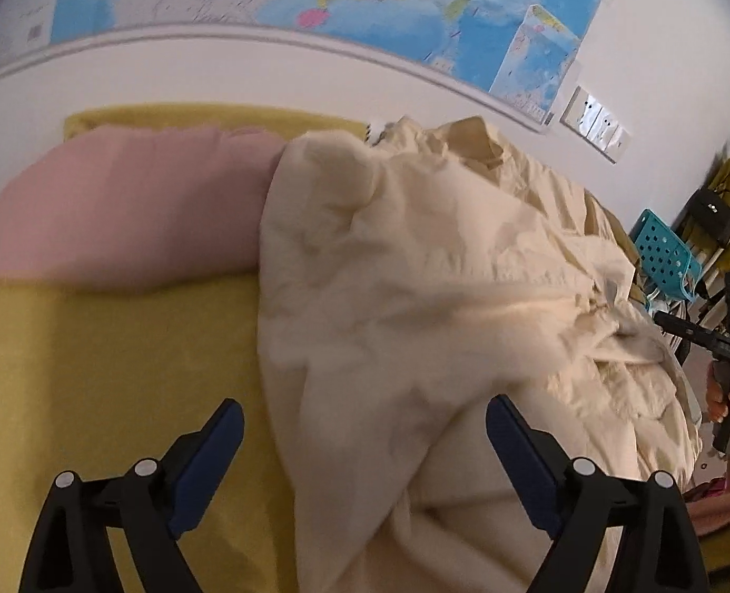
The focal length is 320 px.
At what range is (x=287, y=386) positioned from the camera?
0.14 metres

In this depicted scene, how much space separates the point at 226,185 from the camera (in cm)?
20.5

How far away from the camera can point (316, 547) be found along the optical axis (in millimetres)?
100

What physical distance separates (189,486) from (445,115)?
1.631 feet

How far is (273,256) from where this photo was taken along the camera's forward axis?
197 millimetres

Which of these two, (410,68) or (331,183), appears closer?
(331,183)

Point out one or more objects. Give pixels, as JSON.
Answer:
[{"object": "cream garment", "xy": [415, 276]}]

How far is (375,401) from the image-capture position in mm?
130

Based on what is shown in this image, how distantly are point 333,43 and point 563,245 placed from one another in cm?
35.4

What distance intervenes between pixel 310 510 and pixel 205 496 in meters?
0.06

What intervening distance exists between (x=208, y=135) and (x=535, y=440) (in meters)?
0.29

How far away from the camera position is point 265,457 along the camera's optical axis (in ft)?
0.43

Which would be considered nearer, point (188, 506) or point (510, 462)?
point (188, 506)

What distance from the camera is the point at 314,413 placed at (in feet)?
0.42

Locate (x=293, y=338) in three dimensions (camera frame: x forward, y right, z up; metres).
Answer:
(0.161, -0.037, -0.021)

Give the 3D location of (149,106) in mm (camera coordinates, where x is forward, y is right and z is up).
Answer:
(285, -267, 241)

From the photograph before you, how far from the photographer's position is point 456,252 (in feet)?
0.73
